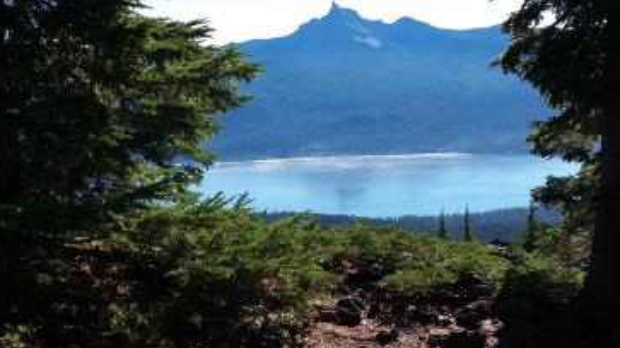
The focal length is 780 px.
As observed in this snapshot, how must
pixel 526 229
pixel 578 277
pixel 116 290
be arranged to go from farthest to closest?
pixel 526 229, pixel 578 277, pixel 116 290

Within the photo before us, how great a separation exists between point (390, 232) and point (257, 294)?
19.4 feet

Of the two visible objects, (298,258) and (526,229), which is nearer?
(298,258)

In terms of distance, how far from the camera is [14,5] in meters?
7.09

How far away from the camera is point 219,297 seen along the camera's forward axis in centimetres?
736

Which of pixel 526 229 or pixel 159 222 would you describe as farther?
pixel 526 229

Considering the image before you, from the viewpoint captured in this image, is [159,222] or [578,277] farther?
[578,277]

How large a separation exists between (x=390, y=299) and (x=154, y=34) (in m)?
4.84

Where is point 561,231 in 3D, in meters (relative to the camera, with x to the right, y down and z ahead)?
(3.73, 0.85, 11.57)

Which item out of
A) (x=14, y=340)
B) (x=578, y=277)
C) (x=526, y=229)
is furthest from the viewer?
(x=526, y=229)

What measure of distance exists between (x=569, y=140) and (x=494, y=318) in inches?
119

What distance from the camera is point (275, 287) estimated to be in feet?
26.5

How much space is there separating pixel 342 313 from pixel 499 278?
2956mm

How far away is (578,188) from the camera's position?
10599 mm

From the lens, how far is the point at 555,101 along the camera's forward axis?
9.26 meters

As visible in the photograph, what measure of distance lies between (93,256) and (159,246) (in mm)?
978

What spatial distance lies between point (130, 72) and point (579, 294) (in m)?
6.42

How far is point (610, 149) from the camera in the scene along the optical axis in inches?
374

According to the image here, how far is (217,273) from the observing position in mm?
7253

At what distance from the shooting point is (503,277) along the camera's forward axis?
11114mm

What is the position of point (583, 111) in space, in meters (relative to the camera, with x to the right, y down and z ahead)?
(3.17, -0.72, 9.04)

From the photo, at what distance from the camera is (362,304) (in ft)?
33.0

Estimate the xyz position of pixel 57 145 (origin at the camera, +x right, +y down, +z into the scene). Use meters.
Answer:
(-2.09, -0.23, 6.41)
